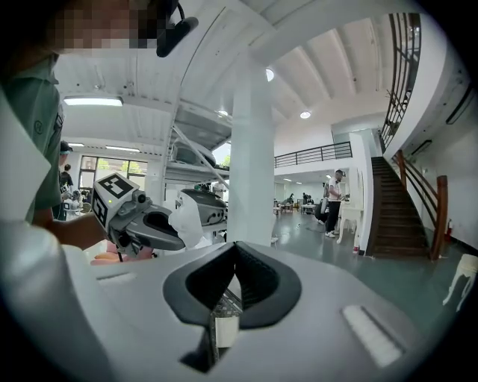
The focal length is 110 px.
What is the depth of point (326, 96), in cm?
354.3
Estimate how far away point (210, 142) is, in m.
1.41
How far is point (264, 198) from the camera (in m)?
0.76
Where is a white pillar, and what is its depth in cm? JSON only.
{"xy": [251, 192], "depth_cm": 70.3}
